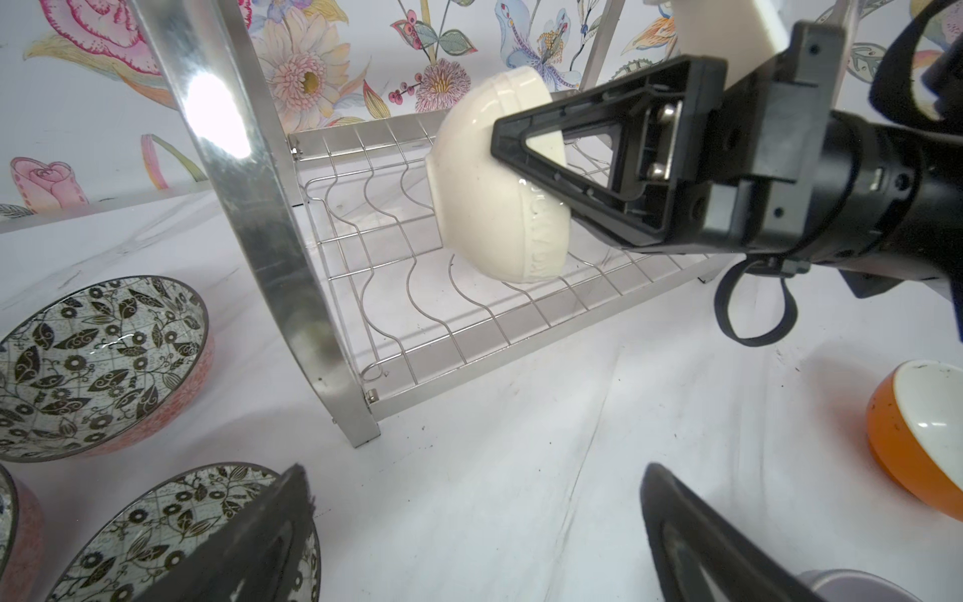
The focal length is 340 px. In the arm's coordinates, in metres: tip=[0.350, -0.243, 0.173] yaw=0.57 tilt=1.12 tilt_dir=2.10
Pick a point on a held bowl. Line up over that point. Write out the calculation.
Held bowl: pixel (484, 198)
Where the gripper would land: (450, 536)
Offset right in the picture: about 0.006 m
Offset up in the picture: about 0.122 m
Picture right, in the arm's axes = (cos(yaw), sin(yaw)) = (cos(0.57), sin(0.57)) = (0.842, 0.540)
Picture up, in the arm's axes = (-sin(yaw), cos(yaw)) = (-0.540, 0.842)
Move = offset right * picture right + offset up * picture up = 0.006 * (0.842, 0.540) + 0.122 * (-0.540, 0.842) = (-0.061, 0.106) m
New position = tip + move = (0.350, -0.243) + (-0.061, 0.106) = (0.289, -0.137) m
Length of the move = sqrt((-0.061)^2 + 0.106^2) = 0.122 m
Lined up before moving (within 0.02 m)? 0.122 >= 0.02, so no
